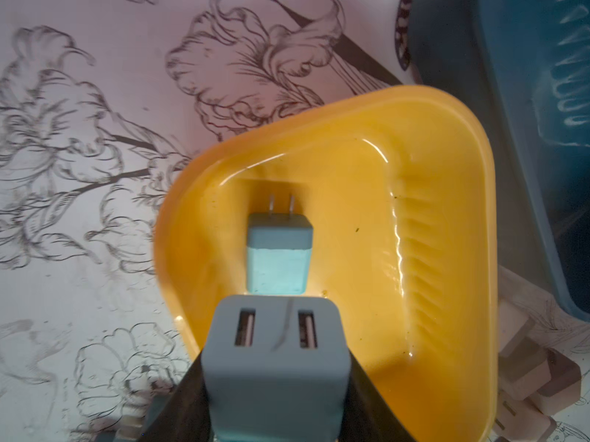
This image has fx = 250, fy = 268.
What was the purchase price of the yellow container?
The photo cannot tell.
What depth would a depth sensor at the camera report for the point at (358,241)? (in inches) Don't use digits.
Eight inches.
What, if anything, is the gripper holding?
The gripper appears to be holding a grey block-like object with two slots or prongs at one end.
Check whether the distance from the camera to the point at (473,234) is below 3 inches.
No.
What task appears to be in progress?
Apparently placing plug-like objects into, or removing them from, a container.
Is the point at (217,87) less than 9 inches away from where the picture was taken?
Yes.
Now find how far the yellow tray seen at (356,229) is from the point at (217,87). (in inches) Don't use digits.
Five inches.
